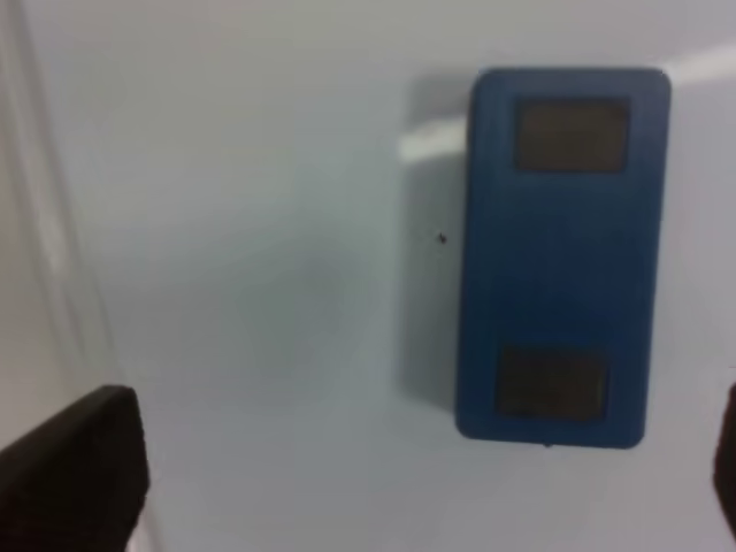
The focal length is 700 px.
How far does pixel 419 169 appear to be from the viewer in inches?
8.00

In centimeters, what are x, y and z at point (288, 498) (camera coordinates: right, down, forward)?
(-2.5, 7.3, 22.5)

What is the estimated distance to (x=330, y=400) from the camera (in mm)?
218

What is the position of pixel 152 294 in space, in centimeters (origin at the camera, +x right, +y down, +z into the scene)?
(-6.7, 0.7, 22.0)

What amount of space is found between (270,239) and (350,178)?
31mm

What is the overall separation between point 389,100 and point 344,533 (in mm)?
135

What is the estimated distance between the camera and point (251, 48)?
0.665 ft

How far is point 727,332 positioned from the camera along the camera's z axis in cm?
20.5

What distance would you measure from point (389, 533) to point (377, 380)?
5.2 centimetres

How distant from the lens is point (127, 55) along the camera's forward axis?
8.20 inches

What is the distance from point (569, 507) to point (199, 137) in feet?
0.518

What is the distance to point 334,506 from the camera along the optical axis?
0.733ft

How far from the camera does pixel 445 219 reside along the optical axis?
0.206 meters

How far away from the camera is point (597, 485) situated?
212 millimetres
